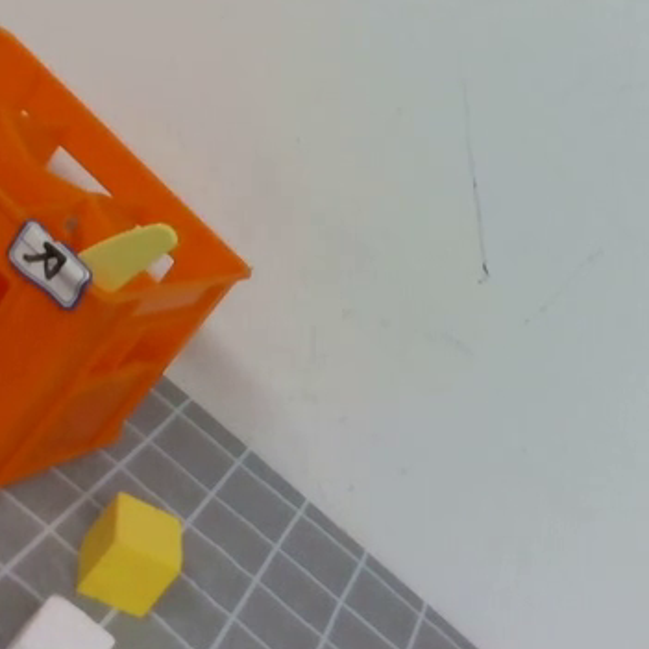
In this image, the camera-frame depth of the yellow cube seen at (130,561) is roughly 0.51 meters.
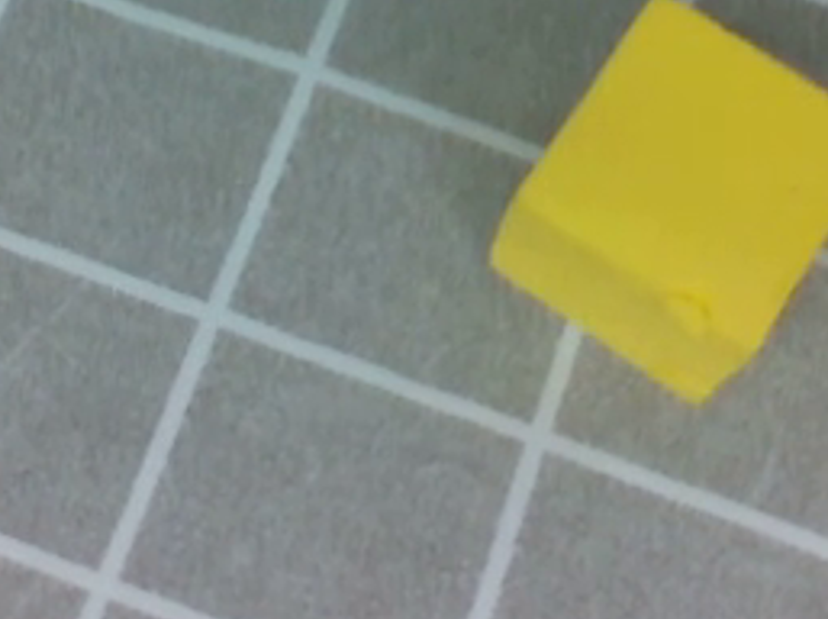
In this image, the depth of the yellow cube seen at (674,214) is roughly 0.25 meters.
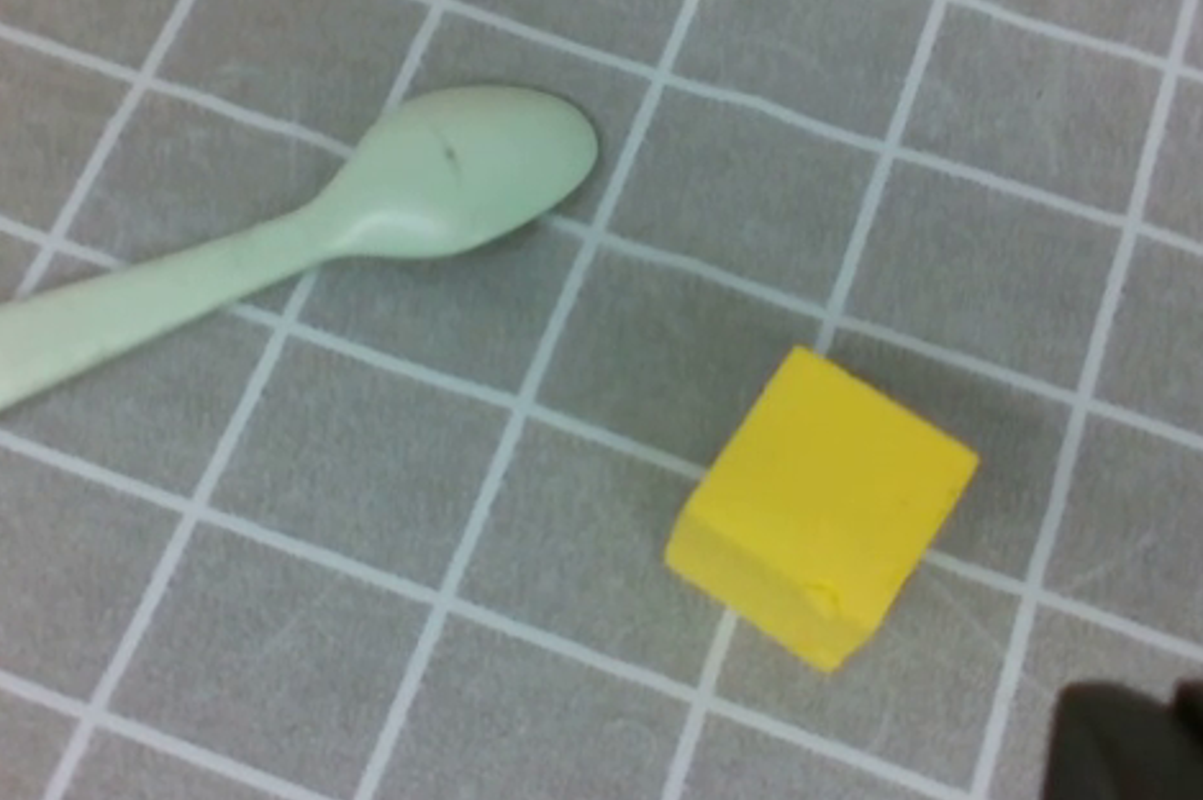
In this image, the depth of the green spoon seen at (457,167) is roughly 0.29 meters.
